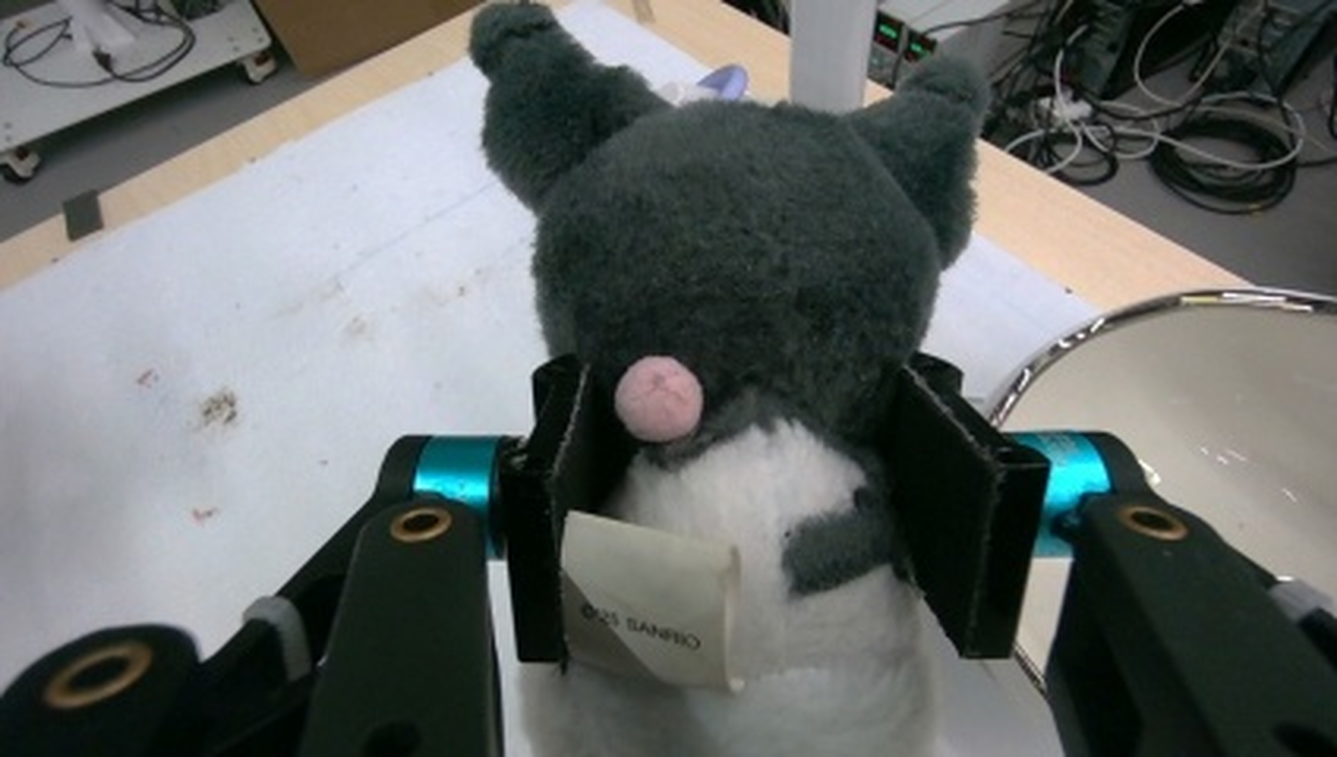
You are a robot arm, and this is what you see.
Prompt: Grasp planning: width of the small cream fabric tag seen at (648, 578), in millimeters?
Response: Approximately 19mm.

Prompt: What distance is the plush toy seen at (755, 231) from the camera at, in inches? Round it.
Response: Its depth is about 3in.

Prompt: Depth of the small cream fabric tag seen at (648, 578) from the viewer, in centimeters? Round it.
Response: Its depth is about 7cm.

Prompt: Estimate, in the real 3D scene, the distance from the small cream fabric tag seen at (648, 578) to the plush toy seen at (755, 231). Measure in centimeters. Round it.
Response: About 4cm, straight-line.

